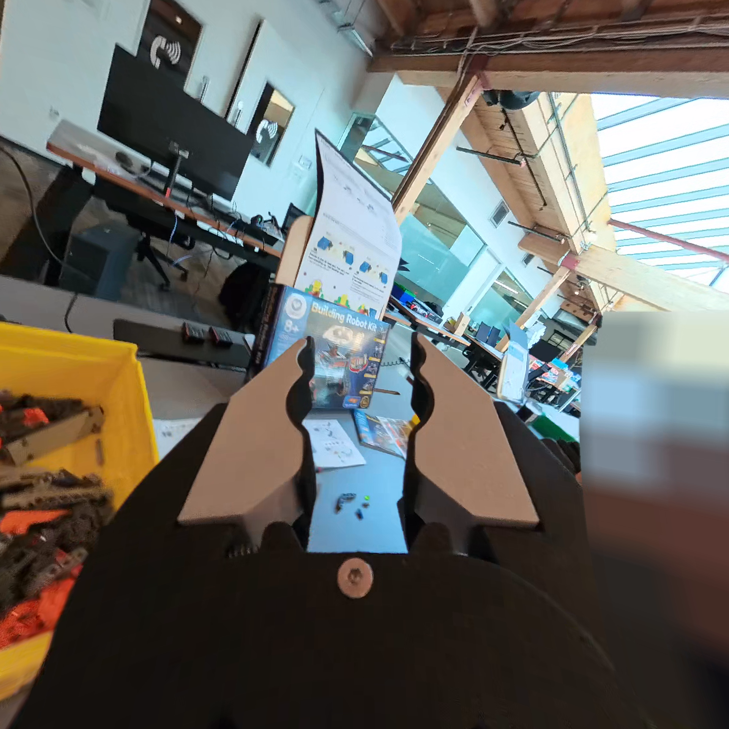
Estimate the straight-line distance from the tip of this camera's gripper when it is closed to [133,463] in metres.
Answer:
0.29

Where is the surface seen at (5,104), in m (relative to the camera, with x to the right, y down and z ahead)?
(-3.278, -2.377, 2.793)

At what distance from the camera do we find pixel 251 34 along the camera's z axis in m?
3.34

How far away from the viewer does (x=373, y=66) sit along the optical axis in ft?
13.07

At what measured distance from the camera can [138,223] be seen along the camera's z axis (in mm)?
1888

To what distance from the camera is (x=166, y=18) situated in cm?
296.1

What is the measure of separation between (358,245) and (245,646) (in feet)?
2.43

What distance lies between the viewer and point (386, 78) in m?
3.85

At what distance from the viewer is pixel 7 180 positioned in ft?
7.67

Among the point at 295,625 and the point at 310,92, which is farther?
the point at 310,92

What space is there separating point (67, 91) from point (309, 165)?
2.55m

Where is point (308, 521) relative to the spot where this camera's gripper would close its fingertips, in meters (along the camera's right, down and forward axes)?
(-0.078, 0.232, 0.272)

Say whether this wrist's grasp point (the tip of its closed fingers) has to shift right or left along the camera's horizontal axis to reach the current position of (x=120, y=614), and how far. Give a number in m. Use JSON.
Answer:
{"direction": "left", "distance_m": 0.039}

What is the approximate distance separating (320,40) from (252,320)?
368.6 centimetres

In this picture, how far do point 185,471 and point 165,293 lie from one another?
8.603 ft

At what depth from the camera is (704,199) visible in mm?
4516

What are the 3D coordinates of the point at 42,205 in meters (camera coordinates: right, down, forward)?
(-1.401, -0.692, 1.332)

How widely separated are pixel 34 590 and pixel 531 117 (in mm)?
4941

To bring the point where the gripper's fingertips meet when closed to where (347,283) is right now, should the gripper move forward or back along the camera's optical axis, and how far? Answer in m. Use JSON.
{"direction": "forward", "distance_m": 0.576}

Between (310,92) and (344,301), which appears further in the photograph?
(310,92)

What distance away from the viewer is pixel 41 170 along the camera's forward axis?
2864 mm

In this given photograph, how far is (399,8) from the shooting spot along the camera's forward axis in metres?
3.40

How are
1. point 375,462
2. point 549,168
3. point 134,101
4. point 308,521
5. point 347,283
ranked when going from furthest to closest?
point 549,168, point 134,101, point 347,283, point 375,462, point 308,521

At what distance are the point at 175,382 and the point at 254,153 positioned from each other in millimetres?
4548

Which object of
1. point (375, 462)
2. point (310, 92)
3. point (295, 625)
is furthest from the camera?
point (310, 92)

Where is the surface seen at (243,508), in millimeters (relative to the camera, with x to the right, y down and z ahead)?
(-25, 30, 64)
